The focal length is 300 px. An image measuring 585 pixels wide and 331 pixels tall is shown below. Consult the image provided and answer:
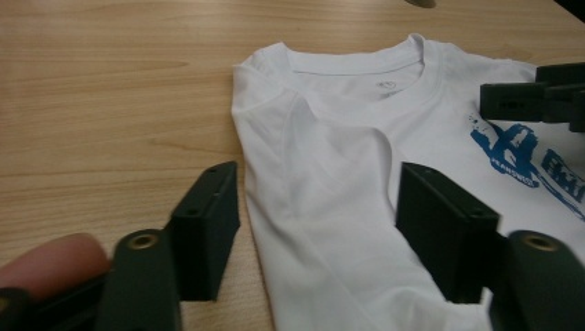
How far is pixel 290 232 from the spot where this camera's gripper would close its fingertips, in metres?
0.036

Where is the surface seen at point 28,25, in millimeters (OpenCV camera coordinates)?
(-156, -83, 175)

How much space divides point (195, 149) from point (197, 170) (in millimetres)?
13

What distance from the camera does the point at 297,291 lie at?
125 mm

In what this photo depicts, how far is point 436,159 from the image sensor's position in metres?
0.188

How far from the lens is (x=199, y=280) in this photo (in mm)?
70

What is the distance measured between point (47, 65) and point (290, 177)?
0.480 feet

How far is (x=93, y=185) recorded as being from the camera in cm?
13.1

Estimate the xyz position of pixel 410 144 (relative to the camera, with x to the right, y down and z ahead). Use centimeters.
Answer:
(7.5, -1.4, 19.0)

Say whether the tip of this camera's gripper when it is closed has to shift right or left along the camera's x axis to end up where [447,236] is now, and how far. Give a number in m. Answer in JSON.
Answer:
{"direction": "right", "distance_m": 0.029}

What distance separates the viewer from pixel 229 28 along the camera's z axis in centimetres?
21.7

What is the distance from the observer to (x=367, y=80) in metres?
0.218

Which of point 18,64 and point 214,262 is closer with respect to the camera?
point 214,262

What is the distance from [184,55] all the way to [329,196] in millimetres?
128

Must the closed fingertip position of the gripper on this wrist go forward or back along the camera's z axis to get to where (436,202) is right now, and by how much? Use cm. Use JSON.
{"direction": "back", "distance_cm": 3.5}

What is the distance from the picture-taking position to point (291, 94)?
0.177 meters

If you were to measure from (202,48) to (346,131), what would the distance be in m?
0.110

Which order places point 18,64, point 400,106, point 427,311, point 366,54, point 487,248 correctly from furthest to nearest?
point 366,54 → point 400,106 → point 18,64 → point 427,311 → point 487,248

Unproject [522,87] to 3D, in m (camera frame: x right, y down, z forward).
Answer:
(0.143, -0.049, 0.185)

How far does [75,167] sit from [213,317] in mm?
91

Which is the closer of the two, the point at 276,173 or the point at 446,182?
the point at 446,182

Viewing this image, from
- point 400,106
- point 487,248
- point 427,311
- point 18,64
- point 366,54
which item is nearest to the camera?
point 487,248

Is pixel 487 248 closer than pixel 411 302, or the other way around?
pixel 487 248

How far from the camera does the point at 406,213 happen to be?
0.094 metres

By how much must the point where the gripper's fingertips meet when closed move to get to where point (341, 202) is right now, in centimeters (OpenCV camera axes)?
(1.5, 1.1, 4.0)

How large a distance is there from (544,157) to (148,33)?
0.282 meters

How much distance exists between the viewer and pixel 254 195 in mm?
146
